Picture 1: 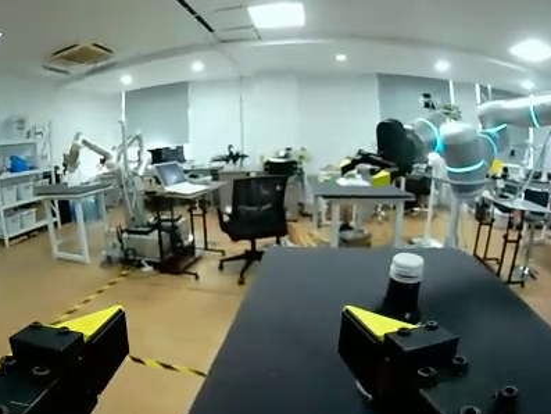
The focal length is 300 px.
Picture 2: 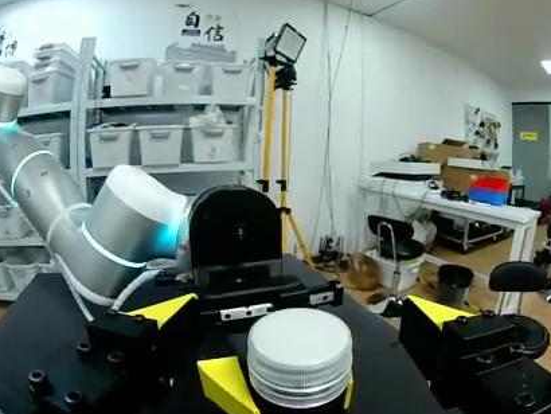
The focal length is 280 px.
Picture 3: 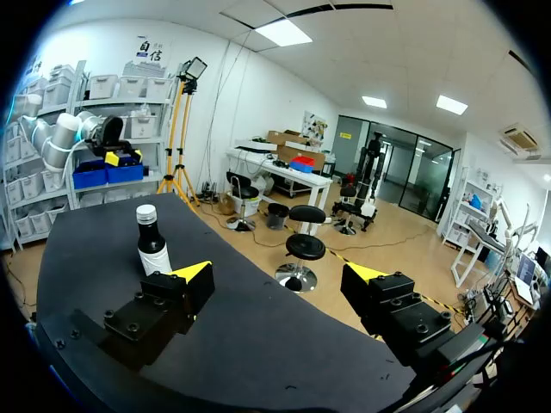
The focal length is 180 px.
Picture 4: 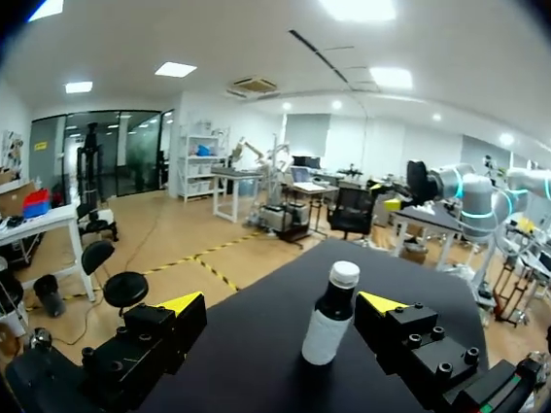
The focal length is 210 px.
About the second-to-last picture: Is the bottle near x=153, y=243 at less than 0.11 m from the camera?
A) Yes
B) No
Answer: B
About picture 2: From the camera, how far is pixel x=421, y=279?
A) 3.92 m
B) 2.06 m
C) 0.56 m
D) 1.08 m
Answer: B
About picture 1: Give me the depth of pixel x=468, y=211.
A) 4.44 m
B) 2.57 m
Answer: A
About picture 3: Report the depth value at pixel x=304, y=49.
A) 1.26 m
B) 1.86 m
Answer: B
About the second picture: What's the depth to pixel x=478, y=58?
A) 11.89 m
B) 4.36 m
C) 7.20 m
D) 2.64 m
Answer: D
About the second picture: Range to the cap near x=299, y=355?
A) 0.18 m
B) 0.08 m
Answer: B
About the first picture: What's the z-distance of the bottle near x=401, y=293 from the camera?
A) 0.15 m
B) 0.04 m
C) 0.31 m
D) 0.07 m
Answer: C
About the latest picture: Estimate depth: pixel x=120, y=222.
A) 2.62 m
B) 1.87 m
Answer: A
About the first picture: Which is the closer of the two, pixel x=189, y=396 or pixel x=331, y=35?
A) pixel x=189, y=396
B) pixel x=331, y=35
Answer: A
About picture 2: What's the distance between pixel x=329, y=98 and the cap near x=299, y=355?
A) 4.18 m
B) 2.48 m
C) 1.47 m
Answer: B
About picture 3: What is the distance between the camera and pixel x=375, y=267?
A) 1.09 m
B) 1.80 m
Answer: B
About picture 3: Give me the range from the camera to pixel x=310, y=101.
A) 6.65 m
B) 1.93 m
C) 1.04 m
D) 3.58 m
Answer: D
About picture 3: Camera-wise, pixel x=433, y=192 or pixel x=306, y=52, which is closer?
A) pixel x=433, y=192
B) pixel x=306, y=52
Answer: B
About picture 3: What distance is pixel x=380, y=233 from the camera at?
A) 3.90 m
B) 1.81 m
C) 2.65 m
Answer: C
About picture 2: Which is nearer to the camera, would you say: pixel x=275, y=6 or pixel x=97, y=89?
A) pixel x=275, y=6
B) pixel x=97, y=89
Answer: B
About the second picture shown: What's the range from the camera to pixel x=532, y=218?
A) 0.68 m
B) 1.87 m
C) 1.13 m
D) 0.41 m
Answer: C
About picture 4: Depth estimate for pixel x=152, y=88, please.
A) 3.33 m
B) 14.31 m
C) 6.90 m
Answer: A
